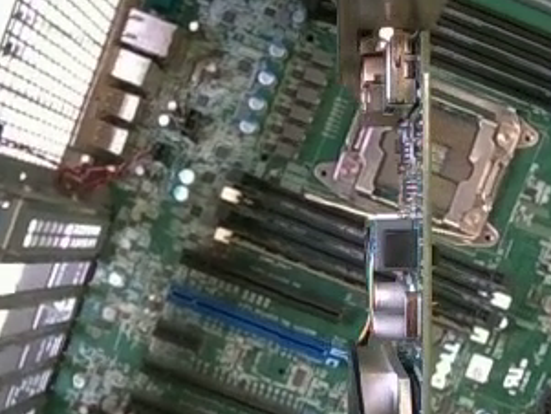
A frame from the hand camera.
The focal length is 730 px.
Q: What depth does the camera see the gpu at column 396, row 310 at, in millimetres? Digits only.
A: 161
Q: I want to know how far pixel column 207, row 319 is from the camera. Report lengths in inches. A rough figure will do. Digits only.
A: 15
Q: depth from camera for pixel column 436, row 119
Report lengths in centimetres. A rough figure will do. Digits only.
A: 38
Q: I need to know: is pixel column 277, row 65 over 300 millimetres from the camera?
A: yes
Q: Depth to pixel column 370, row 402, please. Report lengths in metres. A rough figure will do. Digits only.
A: 0.15
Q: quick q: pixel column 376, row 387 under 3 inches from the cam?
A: no
